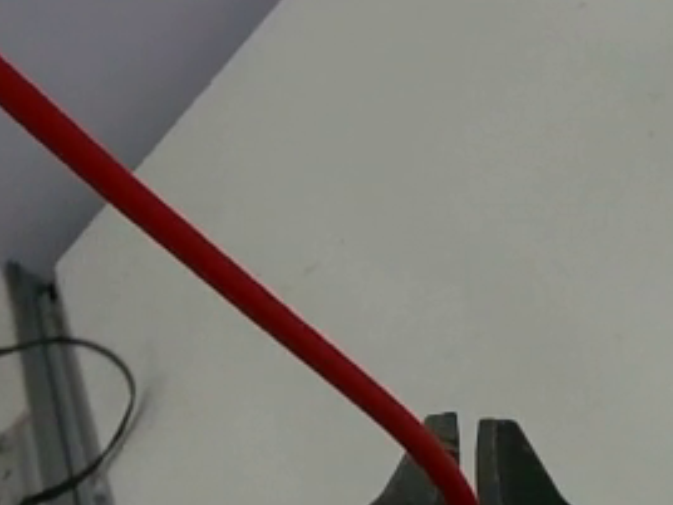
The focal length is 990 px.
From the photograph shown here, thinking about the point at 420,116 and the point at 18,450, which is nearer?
the point at 420,116

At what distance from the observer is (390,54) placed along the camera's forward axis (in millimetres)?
538

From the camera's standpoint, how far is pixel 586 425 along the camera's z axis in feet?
1.018

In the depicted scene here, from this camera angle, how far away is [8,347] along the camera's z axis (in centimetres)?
64.2

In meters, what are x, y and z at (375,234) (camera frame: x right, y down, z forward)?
(0.019, -0.008, 0.455)

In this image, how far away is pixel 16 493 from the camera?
0.538 m

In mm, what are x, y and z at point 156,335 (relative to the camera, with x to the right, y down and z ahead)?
(-95, 45, 551)

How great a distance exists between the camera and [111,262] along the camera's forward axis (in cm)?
64.7

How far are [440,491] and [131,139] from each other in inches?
25.89

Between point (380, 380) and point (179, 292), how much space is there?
0.197 m

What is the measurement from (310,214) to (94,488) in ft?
0.571

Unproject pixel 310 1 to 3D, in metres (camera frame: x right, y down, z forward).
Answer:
(-0.015, -0.161, 0.649)

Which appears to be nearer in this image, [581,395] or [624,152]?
[581,395]

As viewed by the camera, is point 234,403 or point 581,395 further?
point 234,403

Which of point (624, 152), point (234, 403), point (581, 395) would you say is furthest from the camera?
point (234, 403)

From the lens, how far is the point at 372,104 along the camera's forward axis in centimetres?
52.2

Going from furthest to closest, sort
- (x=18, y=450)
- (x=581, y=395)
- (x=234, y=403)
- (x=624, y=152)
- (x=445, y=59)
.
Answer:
(x=18, y=450) → (x=445, y=59) → (x=234, y=403) → (x=624, y=152) → (x=581, y=395)

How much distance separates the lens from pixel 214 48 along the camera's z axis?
730 mm

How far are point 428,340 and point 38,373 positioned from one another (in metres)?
0.318

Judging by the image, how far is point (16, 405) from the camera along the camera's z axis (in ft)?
1.988

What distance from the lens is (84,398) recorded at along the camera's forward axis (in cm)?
57.4

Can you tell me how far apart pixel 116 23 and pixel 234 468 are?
1.248 ft

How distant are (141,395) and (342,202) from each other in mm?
149
